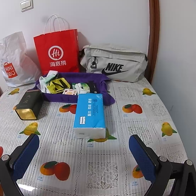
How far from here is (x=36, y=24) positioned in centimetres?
49.7

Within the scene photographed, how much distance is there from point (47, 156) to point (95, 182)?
5.98 inches

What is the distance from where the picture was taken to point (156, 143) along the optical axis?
0.963 ft

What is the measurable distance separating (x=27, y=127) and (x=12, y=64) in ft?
1.21

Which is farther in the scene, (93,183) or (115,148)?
(115,148)

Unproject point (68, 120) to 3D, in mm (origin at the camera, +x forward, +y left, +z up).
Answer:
(369, 102, -81)

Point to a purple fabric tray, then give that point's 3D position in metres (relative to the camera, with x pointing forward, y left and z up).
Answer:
[64,99], at (0.435, 0.138, -0.006)

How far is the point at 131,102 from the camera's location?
1.491 feet

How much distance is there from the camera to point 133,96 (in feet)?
1.61

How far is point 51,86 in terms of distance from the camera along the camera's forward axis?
1.468ft

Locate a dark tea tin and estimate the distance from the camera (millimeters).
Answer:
(29,106), 330 millimeters

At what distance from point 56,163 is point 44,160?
37 millimetres

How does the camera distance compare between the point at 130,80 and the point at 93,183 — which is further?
the point at 130,80

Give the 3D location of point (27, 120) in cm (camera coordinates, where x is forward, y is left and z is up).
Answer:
(35.6, 27.3, -8.5)

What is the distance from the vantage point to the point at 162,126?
34.7cm

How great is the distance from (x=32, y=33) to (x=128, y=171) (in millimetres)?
845

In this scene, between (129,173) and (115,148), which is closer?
(129,173)

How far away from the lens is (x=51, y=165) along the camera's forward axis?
0.23 metres

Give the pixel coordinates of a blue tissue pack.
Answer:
(91, 114)

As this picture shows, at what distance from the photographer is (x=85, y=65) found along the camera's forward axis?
1.992 ft
